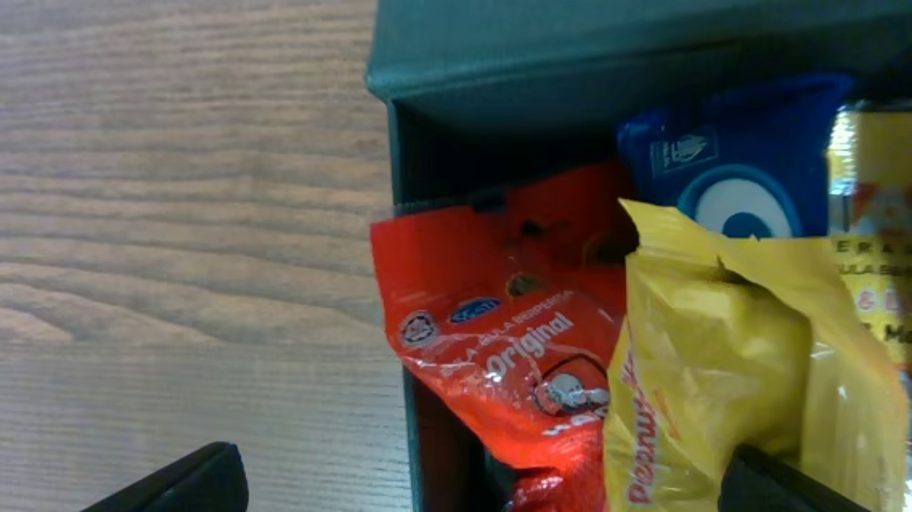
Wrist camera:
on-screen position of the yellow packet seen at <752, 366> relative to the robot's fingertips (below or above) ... Above.
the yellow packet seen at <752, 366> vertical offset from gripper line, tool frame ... Up: 2.3 cm.
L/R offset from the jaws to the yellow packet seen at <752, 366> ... Right: 4.6 cm.
